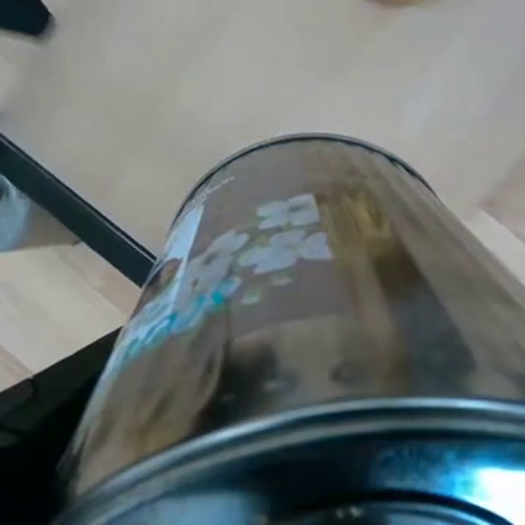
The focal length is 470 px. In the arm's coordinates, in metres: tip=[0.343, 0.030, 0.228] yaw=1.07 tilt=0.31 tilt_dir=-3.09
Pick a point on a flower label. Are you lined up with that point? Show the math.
Flower label: pixel (270, 264)
Where the gripper would land: (324, 339)
Offset right in the image ≈ -0.006 m
Offset up in the image ≈ 0.022 m
Image right, in the arm's axes = (cos(yaw), sin(yaw)) = (cos(1.07), sin(1.07)) = (0.480, 0.877)
Image up, in the arm's axes = (-sin(yaw), cos(yaw)) = (-0.877, 0.480)
Move = offset right * image right + offset up * image up = -0.006 * (0.480, 0.877) + 0.022 * (-0.877, 0.480) = (-0.022, 0.005) m
Target = tip + move = (0.343, 0.030) + (-0.022, 0.005) = (0.321, 0.035) m
Length of the move = sqrt((-0.022)^2 + 0.005^2) = 0.023 m
Lined up (within 0.02 m)? 0.023 >= 0.02, so no
